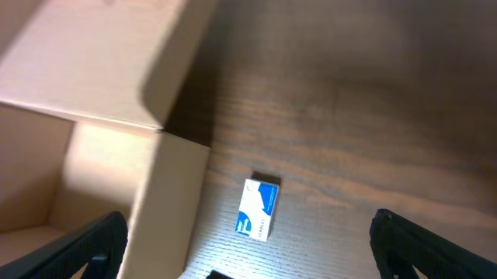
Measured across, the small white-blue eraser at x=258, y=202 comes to 3.0 cm.
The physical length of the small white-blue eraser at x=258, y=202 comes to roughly 5.2 cm.
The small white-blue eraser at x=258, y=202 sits 23.3 cm from the camera.
